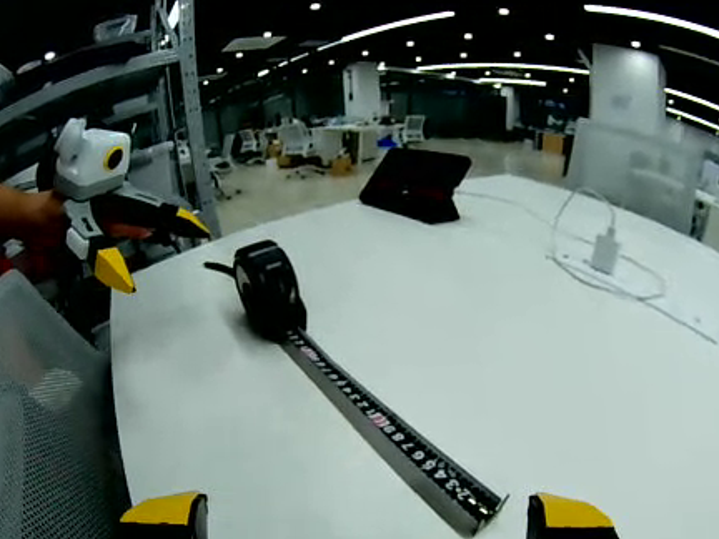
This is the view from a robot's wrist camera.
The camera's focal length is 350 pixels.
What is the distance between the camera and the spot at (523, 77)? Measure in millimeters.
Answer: From the viewpoint of this photo, the spot at (523, 77) is 5075 millimeters away.
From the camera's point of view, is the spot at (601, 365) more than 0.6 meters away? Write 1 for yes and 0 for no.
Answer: 0
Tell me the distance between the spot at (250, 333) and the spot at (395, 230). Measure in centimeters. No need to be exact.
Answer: The Euclidean distance from the spot at (250, 333) to the spot at (395, 230) measures 32 centimeters.
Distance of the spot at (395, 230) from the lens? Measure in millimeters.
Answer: In camera coordinates, the spot at (395, 230) has a depth of 588 millimeters.
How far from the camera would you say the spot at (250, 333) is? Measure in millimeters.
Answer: Along the camera's viewing axis, the spot at (250, 333) is 354 millimeters out.
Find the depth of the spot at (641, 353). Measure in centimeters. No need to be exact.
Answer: The spot at (641, 353) is at a depth of 26 centimeters.
